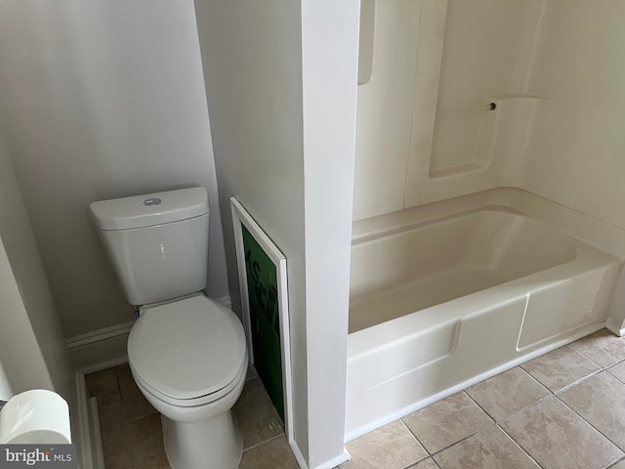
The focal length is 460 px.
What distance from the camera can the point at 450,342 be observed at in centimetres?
175

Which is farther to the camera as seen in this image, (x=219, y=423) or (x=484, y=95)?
(x=484, y=95)

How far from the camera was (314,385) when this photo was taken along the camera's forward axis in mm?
1404

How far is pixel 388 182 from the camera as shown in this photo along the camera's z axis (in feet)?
7.18

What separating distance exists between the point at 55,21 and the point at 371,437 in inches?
70.7

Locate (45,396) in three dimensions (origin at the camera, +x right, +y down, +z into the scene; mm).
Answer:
(-278, 168, 482)

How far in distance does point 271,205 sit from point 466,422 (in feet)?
3.74

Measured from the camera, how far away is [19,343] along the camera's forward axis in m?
1.16

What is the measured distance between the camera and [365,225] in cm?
222

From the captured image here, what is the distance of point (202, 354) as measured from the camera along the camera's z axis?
1497 mm

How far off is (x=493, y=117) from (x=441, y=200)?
491 millimetres

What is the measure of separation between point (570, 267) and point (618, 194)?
38 centimetres

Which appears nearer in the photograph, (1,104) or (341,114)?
(341,114)

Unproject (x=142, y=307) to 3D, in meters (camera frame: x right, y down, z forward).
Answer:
(-0.66, 0.28, 1.79)

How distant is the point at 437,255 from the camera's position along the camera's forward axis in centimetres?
243

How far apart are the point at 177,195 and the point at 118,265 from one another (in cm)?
33

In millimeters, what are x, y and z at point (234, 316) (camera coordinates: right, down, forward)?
(-284, 298, 1694)

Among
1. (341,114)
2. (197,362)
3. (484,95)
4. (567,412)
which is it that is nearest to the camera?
(341,114)

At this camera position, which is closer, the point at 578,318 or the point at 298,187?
the point at 298,187

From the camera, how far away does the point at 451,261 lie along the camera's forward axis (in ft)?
8.20

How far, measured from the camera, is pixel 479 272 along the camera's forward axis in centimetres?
252

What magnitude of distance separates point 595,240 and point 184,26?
200cm

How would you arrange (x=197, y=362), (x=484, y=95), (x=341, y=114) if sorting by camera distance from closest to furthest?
(x=341, y=114) → (x=197, y=362) → (x=484, y=95)
